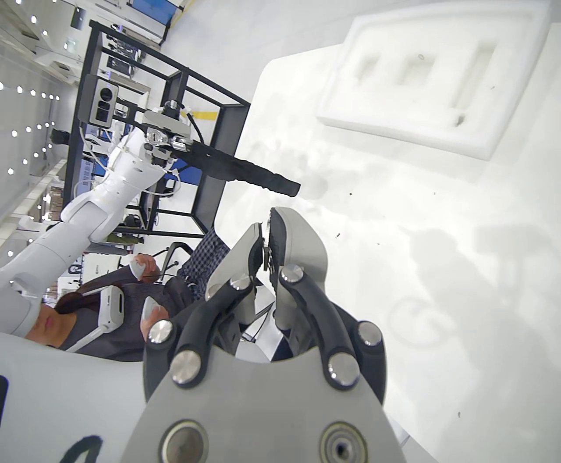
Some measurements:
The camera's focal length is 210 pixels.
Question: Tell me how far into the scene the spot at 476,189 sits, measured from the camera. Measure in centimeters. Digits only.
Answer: 26.3

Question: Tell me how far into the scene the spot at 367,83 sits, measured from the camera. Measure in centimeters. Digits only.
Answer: 36.2

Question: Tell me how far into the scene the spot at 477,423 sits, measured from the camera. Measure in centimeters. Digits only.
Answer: 22.4

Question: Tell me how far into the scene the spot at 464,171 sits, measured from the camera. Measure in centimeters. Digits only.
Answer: 27.5

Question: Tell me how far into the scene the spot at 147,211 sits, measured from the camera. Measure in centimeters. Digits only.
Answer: 110.5

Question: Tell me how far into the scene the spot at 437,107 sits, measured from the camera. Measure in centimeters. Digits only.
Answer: 28.0

